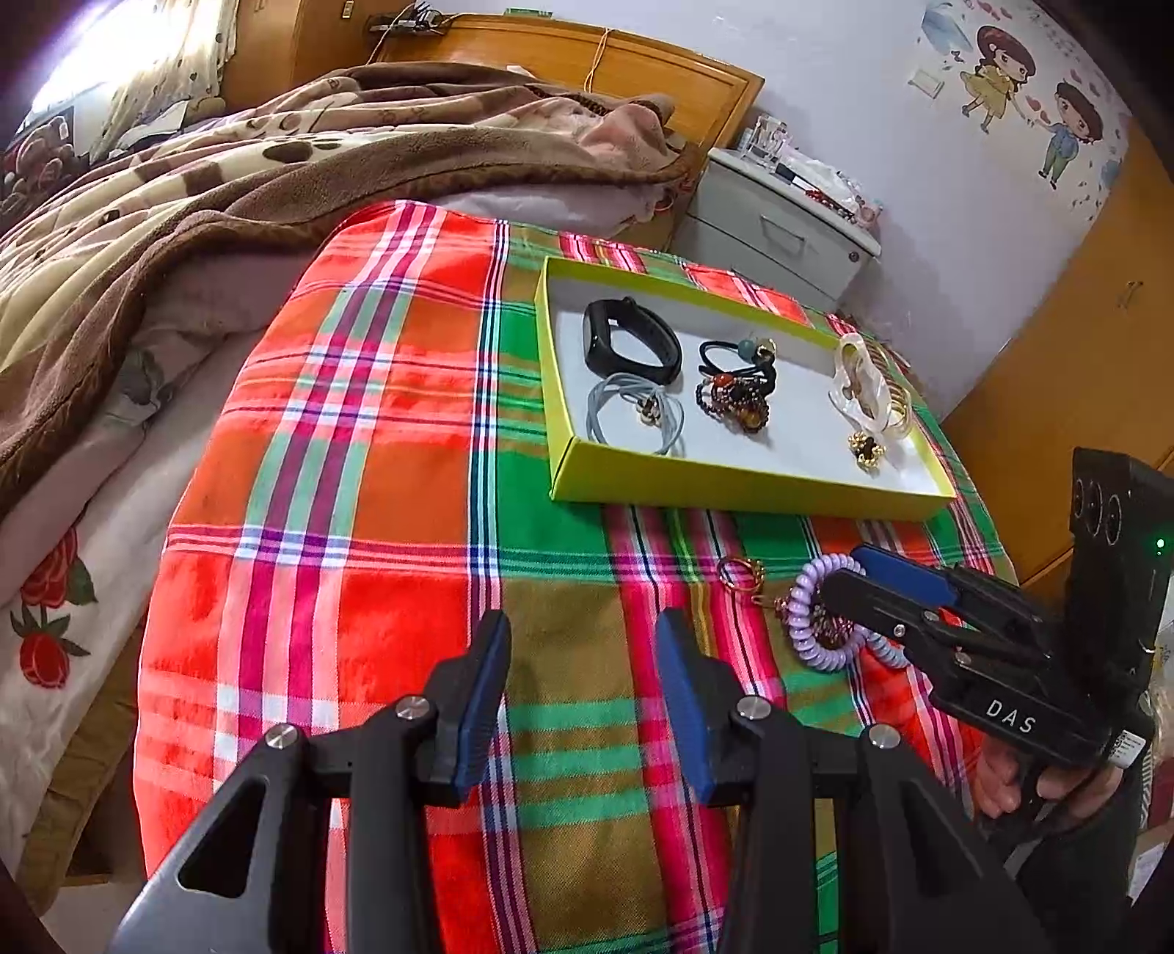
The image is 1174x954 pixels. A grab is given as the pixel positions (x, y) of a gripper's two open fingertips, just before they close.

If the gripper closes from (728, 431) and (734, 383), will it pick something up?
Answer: Yes

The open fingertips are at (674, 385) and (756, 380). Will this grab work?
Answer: No

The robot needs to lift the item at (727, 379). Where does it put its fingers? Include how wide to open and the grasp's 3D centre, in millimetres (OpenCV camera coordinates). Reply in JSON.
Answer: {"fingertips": [[706, 363], [763, 455]], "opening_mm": 68, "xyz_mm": [84, -54, 234]}

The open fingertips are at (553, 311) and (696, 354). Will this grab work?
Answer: Yes

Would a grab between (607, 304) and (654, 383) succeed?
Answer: No

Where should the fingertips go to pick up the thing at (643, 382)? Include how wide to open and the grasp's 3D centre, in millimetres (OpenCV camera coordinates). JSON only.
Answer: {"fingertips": [[564, 349], [693, 382]], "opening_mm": 73, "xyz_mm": [27, -73, 229]}

